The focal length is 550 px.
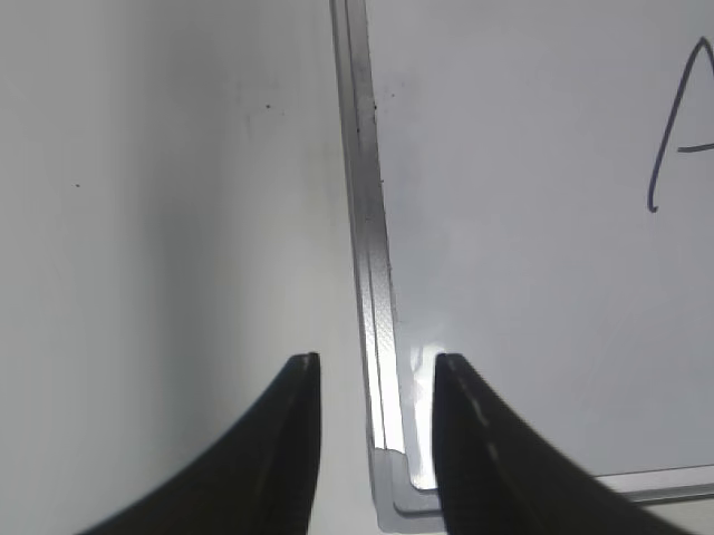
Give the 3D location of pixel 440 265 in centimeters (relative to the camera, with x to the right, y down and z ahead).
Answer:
(4.6, 0.9, 30.4)

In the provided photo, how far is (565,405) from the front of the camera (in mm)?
305

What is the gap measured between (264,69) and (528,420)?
24.3cm

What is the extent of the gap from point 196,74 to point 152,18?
39 mm

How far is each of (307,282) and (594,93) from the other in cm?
19.1

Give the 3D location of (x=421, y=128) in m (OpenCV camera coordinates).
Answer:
(0.036, -0.067, 0.305)

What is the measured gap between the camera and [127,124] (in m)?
0.304

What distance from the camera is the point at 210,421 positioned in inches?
11.96

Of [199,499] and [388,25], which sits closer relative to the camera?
[199,499]

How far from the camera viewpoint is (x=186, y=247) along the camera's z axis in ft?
0.998

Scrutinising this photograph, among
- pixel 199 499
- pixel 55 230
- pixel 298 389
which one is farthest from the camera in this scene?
pixel 55 230

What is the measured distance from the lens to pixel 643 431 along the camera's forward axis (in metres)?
0.306

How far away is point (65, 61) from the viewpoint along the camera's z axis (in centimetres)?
30.4

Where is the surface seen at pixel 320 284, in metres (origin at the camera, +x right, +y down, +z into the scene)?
(-0.020, 0.020, 0.306)

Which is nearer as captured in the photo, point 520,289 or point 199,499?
point 199,499

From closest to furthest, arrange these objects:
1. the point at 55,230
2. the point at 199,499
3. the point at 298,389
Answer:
the point at 199,499
the point at 298,389
the point at 55,230

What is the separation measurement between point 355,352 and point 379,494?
77mm

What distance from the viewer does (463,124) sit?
1.003ft

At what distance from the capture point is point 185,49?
30.6 cm

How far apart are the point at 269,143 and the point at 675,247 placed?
0.233 meters

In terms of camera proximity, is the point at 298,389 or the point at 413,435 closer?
the point at 298,389

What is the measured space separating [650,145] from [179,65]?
26.5 centimetres

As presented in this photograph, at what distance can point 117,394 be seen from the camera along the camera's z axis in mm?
303
